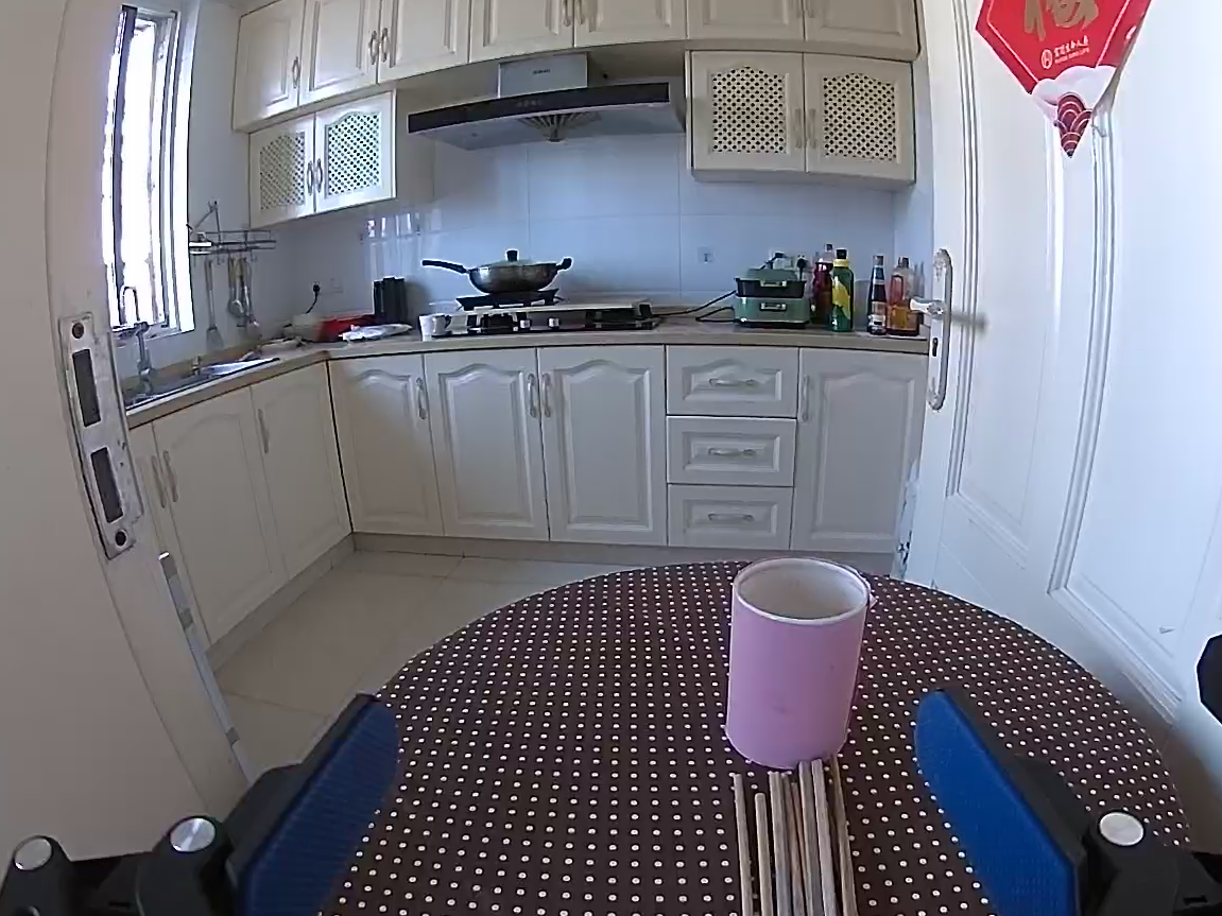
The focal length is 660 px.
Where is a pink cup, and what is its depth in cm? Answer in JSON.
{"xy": [773, 629], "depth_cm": 33.0}
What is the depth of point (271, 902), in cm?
6.2
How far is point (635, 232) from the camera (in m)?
2.31
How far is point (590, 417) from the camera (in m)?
2.04
